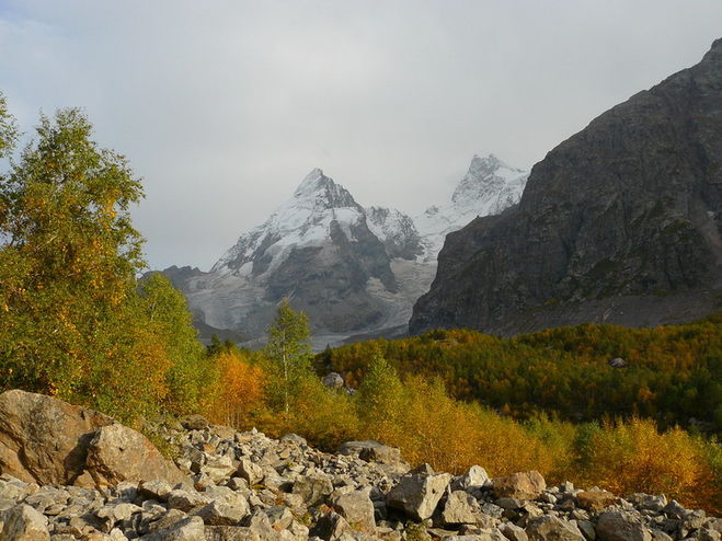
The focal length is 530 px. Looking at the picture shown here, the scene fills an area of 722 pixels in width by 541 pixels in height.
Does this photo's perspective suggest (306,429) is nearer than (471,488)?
No

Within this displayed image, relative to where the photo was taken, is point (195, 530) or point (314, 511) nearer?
point (195, 530)

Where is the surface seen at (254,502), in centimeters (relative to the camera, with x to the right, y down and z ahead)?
(-301, 656, 1503)

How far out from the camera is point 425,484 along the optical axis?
17.6m

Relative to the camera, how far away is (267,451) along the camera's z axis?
30.3 meters

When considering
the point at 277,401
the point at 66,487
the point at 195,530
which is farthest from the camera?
the point at 277,401

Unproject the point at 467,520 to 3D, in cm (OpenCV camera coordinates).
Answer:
(349, 822, 1744)

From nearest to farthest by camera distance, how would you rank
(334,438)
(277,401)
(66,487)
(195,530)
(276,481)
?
(195,530) < (66,487) < (276,481) < (334,438) < (277,401)

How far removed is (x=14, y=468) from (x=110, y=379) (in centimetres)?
599

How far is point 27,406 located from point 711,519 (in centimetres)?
2439

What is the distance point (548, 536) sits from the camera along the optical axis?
56.4 ft

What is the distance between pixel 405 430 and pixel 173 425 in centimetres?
2752

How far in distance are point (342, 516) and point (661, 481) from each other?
1421 inches

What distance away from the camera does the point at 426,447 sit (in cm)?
4891

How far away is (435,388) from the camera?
5934 centimetres

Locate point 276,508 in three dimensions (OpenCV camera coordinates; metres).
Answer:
(-2.16, 6.10, 13.59)

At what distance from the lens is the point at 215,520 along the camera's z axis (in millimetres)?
11633

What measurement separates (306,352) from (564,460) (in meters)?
32.7

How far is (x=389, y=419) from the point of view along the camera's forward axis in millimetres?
52250

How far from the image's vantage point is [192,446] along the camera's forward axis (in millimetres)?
27016

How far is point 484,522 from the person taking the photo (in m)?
17.8

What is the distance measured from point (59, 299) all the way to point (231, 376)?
46.8 m

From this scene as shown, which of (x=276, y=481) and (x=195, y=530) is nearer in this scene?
(x=195, y=530)
